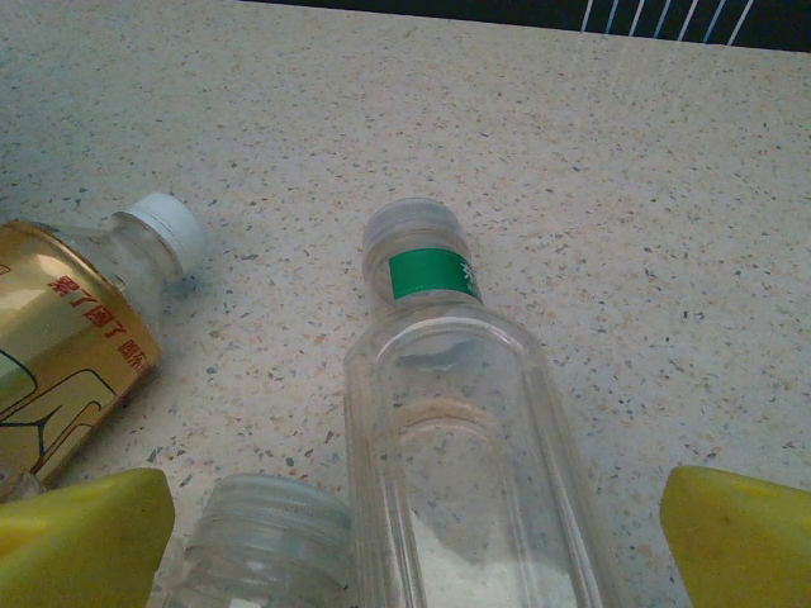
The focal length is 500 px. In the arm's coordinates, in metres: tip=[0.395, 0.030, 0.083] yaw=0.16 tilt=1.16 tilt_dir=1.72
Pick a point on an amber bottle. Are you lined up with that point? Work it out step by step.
Amber bottle: at (70, 343)
Spot straight below the gripper: (410, 531)
Gap right in the picture ≈ -0.097 m
Gap up in the picture ≈ 0.049 m
Picture right, in the arm's axes = (cos(yaw), sin(yaw)) = (cos(0.16), sin(0.16)) = (0.987, 0.159)
Picture up, in the arm's axes = (-sin(yaw), cos(yaw)) = (-0.159, 0.987)
Move = gap right × picture right + gap up × picture up = -0.097 × (0.987, 0.159) + 0.049 × (-0.159, 0.987) = (-0.104, 0.033) m
New position = tip + move = (0.395, 0.030) + (-0.104, 0.033) = (0.291, 0.063) m
Length of the move = √((-0.104)² + 0.033²) = 0.109 m
Lined up (within 0.02 m)? 0.109 ≥ 0.02, so no
